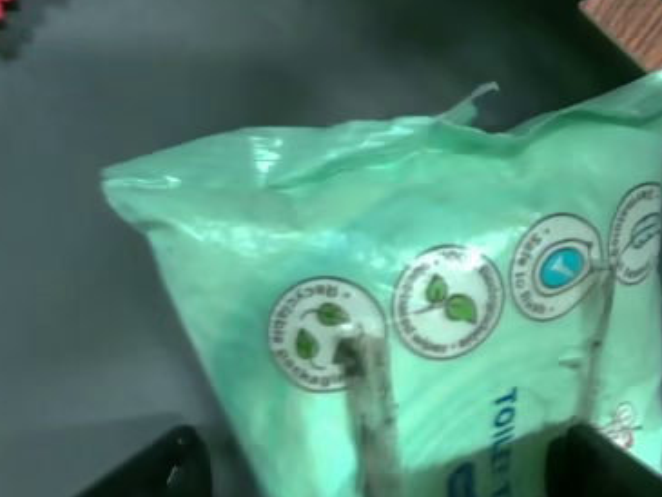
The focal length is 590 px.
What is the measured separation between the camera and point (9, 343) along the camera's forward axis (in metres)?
0.094

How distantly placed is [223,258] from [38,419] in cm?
4.8

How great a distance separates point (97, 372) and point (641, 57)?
0.326 feet

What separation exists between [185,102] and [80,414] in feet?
0.173

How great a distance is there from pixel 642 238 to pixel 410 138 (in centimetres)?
3.5

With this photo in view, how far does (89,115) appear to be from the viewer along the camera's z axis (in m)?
0.089

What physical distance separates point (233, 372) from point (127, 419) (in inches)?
1.33

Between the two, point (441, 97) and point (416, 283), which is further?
point (441, 97)

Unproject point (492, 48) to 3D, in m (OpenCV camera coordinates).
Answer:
(0.027, -0.033, 0.095)

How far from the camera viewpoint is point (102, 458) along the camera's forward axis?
101 mm

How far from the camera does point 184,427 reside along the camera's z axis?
0.094 metres

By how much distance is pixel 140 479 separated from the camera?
3.01 inches

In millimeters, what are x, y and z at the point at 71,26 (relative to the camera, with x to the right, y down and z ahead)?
(-36, -31, 86)

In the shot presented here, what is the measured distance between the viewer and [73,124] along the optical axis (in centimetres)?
8.9

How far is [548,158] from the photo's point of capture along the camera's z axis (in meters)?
0.075

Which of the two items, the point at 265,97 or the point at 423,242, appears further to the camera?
the point at 265,97

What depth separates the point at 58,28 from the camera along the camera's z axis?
0.283ft

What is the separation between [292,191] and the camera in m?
0.075

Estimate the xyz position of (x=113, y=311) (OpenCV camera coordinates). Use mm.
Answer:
(-34, 10, 96)
